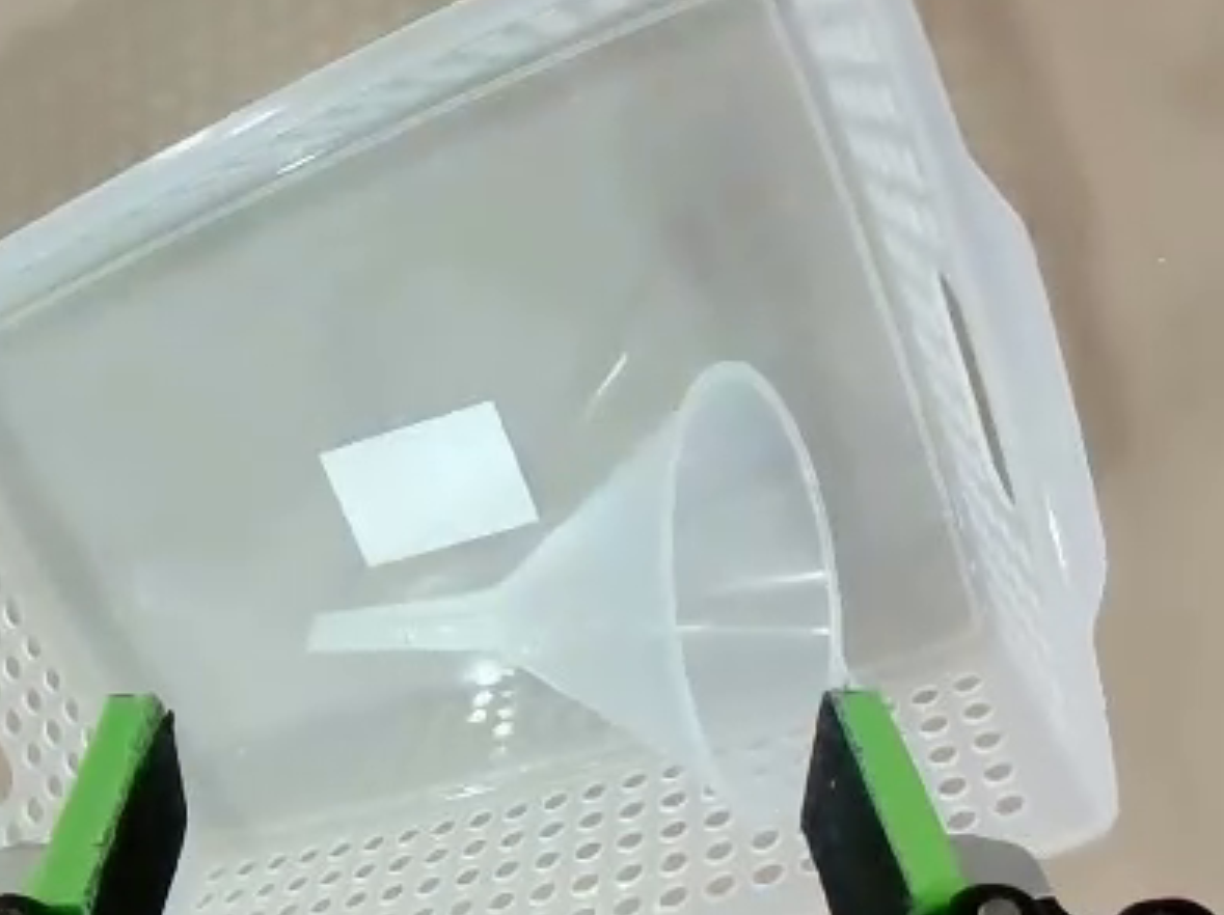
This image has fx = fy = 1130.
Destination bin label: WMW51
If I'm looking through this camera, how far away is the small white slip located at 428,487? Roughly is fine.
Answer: 30 cm
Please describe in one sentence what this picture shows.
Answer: A gripper with green and black fingers is positioned over a translucent plastic basket that holds a clear plastic funnel and a white rectangular slip.
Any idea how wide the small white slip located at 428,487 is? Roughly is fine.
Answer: 4 cm
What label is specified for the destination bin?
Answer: The label is WMW51.
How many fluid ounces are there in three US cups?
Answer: Three US cups equal 24 US fluid ounces.
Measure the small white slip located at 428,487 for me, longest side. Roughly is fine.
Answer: 5 cm
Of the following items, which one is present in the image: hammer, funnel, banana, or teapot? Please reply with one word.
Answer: Funnel
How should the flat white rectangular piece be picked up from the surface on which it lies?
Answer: It should be lifted gently by one edge so that it does not bend or crease.
